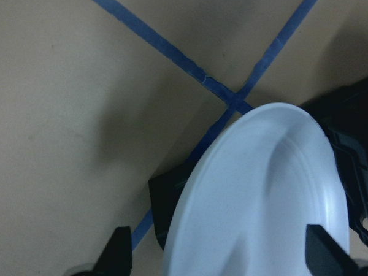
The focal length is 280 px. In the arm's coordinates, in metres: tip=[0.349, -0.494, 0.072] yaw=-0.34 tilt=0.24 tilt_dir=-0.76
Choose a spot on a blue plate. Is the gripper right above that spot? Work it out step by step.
Blue plate: at (266, 196)
Going straight down, the gripper lands at: (209, 218)
Offset right in the picture ~ 0.050 m
Offset up in the picture ~ -0.004 m
Picture right, in the arm's axes = (cos(yaw), sin(yaw)) = (cos(-0.34), sin(-0.34)) = (0.943, -0.333)
Picture up, in the arm's axes = (-sin(yaw), cos(yaw)) = (0.333, 0.943)
Move = offset right * picture right + offset up * picture up = 0.050 * (0.943, -0.333) + (-0.004) * (0.333, 0.943) = (0.046, -0.020) m
Goal = tip + move = (0.349, -0.494) + (0.046, -0.020) = (0.395, -0.514) m
Distance to move = sqrt(0.046**2 + (-0.020)**2) = 0.050 m
Lined up (within 0.02 m)? 0.050 >= 0.02, so no
